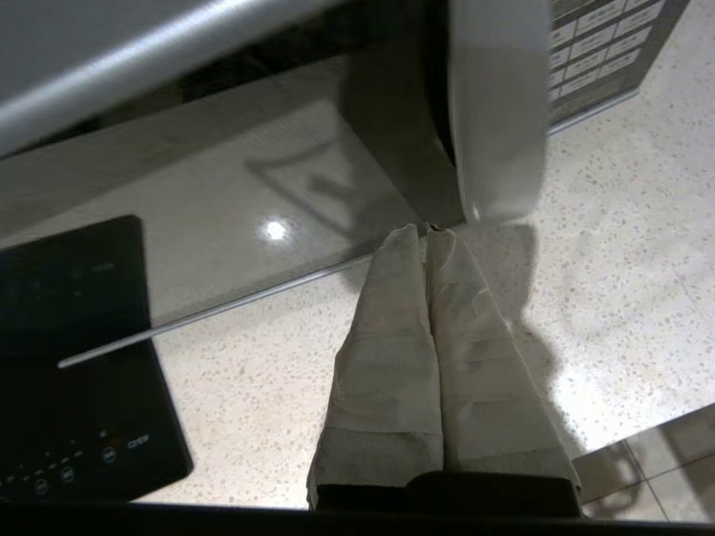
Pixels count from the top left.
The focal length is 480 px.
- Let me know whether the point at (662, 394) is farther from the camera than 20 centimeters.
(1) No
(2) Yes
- 2
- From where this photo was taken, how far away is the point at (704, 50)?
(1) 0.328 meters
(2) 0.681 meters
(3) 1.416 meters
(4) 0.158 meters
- 1
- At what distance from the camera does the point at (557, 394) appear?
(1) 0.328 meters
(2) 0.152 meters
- 1
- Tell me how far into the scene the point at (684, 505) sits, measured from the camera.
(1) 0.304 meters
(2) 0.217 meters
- 1
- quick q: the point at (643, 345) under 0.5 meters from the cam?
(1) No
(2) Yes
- 2
